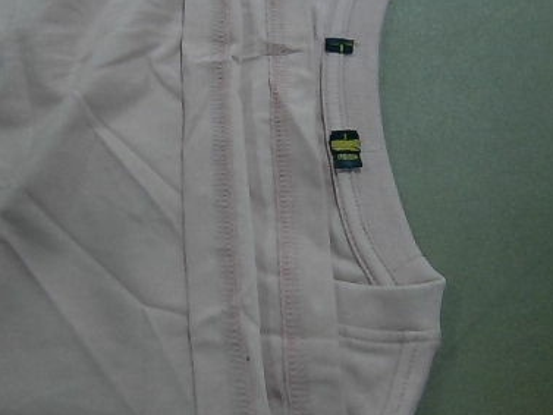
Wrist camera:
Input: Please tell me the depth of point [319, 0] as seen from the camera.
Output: 30.7 centimeters
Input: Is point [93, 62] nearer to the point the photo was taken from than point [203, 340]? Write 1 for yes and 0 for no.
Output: 0
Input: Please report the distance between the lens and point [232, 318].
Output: 25.4 centimeters
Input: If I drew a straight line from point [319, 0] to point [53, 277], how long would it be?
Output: 16.7 centimeters
